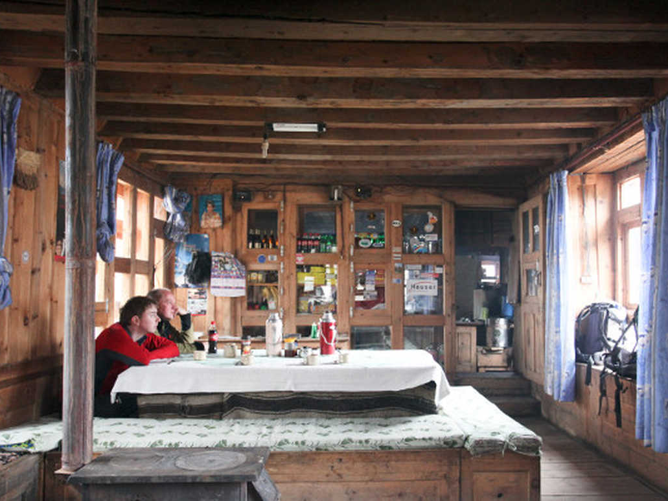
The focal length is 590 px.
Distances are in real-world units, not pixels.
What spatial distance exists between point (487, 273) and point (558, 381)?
156 inches

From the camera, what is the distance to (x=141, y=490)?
2309mm

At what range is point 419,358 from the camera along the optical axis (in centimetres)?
434

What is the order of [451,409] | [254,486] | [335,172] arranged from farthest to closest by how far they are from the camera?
[335,172]
[451,409]
[254,486]

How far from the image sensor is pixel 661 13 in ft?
10.9

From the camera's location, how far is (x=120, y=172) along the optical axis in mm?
6027

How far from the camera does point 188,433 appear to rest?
378 cm

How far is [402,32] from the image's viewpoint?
345 cm

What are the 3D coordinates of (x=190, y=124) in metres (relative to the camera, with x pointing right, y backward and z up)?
(-1.37, -5.60, 1.20)

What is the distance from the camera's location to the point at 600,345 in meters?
5.94

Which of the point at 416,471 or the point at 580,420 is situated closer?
the point at 416,471

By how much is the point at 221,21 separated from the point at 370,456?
2.75m

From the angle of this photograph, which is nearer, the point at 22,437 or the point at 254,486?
the point at 254,486

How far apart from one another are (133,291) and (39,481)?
9.47 feet

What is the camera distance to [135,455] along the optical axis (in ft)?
8.29

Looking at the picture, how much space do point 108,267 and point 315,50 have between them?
3.15 m

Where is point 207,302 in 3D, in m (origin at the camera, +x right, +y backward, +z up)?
(-1.61, -7.52, -0.66)

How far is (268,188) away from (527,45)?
433 cm

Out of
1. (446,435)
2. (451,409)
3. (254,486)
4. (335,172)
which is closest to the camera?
(254,486)

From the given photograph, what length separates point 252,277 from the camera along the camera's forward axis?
761cm

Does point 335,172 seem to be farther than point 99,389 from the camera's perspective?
Yes

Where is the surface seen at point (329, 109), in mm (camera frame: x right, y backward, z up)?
(-40, -5205, 1255)

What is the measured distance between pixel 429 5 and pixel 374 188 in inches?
171
